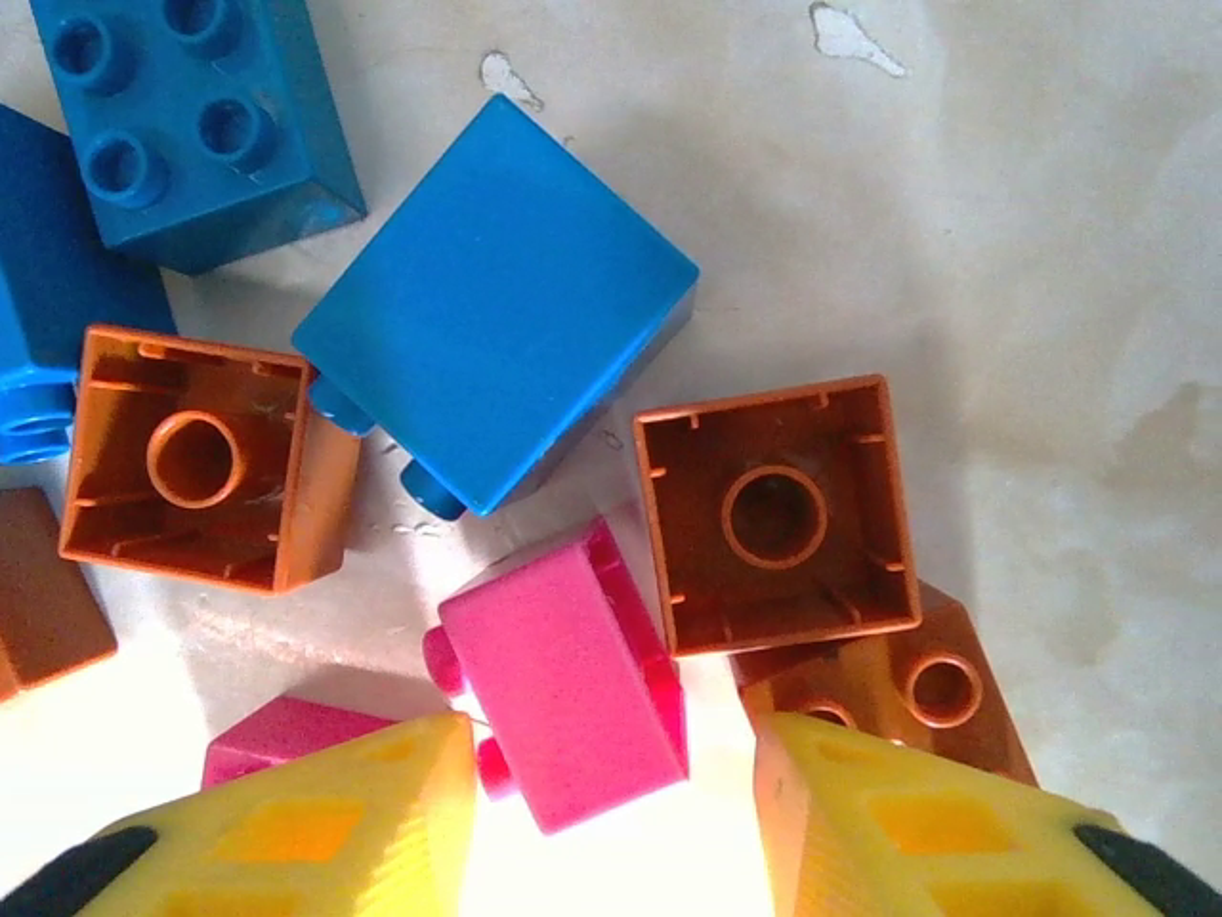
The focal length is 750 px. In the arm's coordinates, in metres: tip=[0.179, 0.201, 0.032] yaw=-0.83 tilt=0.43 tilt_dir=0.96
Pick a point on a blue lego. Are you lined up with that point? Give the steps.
Blue lego: pixel (516, 291)
Where the gripper would land: (616, 750)
Error right in the image: about -0.012 m
Error up in the image: about 0.055 m
Image right, in the arm's axes = (cos(yaw), sin(yaw)) = (cos(-0.83), sin(-0.83)) = (0.675, -0.738)
Image up, in the arm's axes = (-sin(yaw), cos(yaw)) = (0.738, 0.675)
Move = error right * image right + error up * image up = -0.012 * (0.675, -0.738) + 0.055 * (0.738, 0.675) = (0.032, 0.046) m
Goal = tip + move = (0.179, 0.201) + (0.032, 0.046) = (0.211, 0.247) m
Distance to move = sqrt(0.032^2 + 0.046^2) = 0.056 m
Lined up (within 0.02 m)? 0.056 >= 0.02, so no
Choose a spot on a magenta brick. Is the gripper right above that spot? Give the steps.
Magenta brick: pixel (558, 650)
Where the gripper would land: (616, 750)
Error right in the image: about -0.006 m
Error up in the image: about 0.014 m
Image right, in the arm's axes = (cos(yaw), sin(yaw)) = (cos(-0.83), sin(-0.83)) = (0.675, -0.738)
Image up, in the arm's axes = (-sin(yaw), cos(yaw)) = (0.738, 0.675)
Move = error right * image right + error up * image up = -0.006 * (0.675, -0.738) + 0.014 * (0.738, 0.675) = (0.006, 0.014) m
Goal = tip + move = (0.179, 0.201) + (0.006, 0.014) = (0.185, 0.215) m
Distance to move = sqrt(0.006^2 + 0.014^2) = 0.015 m
Lined up (within 0.02 m)? 0.015 < 0.02, so yes
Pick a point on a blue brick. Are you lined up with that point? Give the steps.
Blue brick: pixel (65, 285)
Where the gripper would land: (616, 750)
Error right in the image: about -0.075 m
Error up in the image: about 0.059 m
Image right, in the arm's axes = (cos(yaw), sin(yaw)) = (cos(-0.83), sin(-0.83)) = (0.675, -0.738)
Image up, in the arm's axes = (-sin(yaw), cos(yaw)) = (0.738, 0.675)
Move = error right * image right + error up * image up = -0.075 * (0.675, -0.738) + 0.059 * (0.738, 0.675) = (-0.007, 0.095) m
Goal = tip + move = (0.179, 0.201) + (-0.007, 0.095) = (0.172, 0.296) m
Distance to move = sqrt((-0.007)^2 + 0.095^2) = 0.095 m
Lined up (within 0.02 m)? 0.095 >= 0.02, so no
